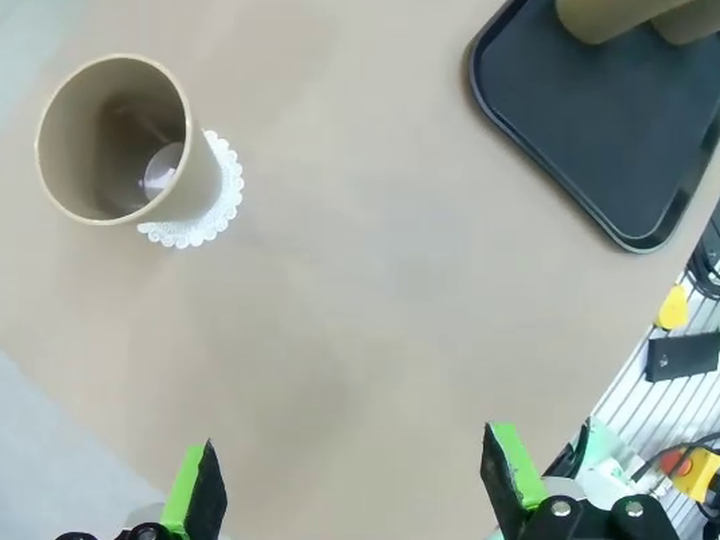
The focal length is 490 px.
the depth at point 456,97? Its depth is about 39.0 centimetres.
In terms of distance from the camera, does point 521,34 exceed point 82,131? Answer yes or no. yes
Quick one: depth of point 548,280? 40.6 centimetres.
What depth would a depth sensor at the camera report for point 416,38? It's roughly 38.3 centimetres from the lens.
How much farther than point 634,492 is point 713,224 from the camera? Around 11.7 centimetres, I think.
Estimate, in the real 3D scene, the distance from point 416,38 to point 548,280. My estimate is 23.9 centimetres.
